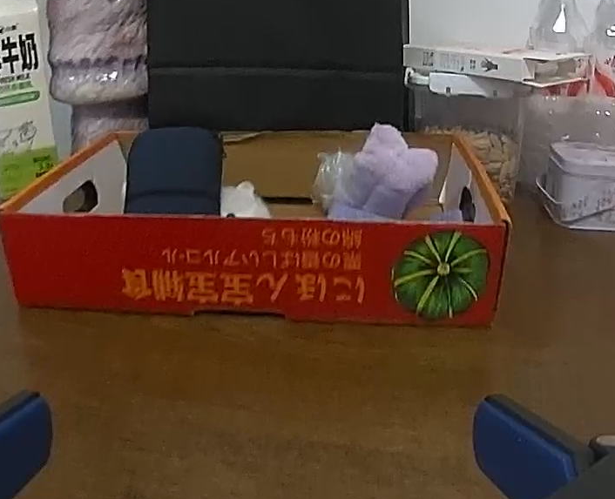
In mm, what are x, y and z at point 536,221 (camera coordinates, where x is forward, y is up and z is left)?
(575, 25, -212)

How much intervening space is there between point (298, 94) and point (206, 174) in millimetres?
170

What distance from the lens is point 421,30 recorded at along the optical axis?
0.661 m

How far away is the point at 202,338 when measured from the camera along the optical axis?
395 millimetres

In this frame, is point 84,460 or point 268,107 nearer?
point 84,460

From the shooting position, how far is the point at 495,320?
1.353ft

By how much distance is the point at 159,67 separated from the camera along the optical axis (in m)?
0.622

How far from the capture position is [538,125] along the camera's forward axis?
609mm

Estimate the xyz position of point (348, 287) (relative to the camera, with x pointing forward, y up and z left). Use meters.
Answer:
(0.399, -0.024, -0.025)

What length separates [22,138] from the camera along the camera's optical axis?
639mm

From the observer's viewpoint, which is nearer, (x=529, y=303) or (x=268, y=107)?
(x=529, y=303)

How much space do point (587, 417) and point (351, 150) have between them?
34.6cm

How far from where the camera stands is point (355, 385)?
350 mm

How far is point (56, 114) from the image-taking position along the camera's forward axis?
69.8 cm

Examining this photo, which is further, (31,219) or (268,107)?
(268,107)

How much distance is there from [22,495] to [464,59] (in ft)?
1.596

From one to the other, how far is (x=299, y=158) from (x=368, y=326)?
0.783ft
